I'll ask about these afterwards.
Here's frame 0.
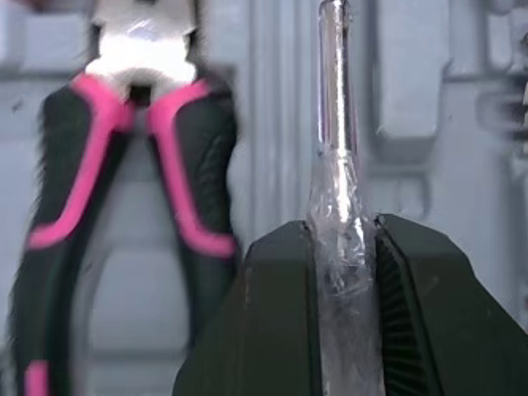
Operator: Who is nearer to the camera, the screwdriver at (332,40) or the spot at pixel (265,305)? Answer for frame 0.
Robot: the spot at pixel (265,305)
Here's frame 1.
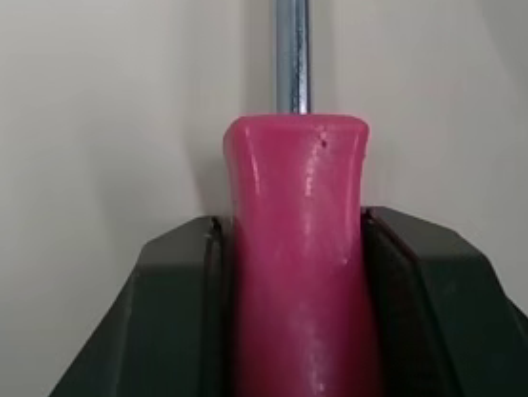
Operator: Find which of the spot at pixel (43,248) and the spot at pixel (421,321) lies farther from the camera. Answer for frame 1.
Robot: the spot at pixel (43,248)
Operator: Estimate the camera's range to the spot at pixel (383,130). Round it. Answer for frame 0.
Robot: 0.16 meters
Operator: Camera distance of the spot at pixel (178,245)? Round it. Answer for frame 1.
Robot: 0.09 meters
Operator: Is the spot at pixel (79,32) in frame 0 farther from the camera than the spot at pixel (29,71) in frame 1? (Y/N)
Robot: Y
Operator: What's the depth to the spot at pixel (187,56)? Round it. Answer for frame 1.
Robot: 0.11 meters
